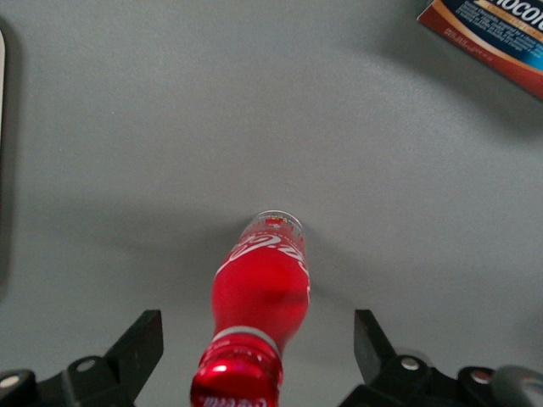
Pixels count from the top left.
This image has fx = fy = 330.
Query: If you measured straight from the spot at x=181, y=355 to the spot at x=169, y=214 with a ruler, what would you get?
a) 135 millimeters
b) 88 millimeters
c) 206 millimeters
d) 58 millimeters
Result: a) 135 millimeters
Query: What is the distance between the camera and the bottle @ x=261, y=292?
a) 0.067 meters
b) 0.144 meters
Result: b) 0.144 meters
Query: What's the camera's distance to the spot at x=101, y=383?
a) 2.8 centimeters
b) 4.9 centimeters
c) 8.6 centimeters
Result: c) 8.6 centimeters
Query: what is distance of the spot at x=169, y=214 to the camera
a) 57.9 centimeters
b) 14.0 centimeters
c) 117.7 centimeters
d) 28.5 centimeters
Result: d) 28.5 centimeters
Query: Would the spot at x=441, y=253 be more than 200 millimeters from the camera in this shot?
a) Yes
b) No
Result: a) Yes
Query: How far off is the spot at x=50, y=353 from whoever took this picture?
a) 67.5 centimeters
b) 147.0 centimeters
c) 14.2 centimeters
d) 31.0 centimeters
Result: d) 31.0 centimeters
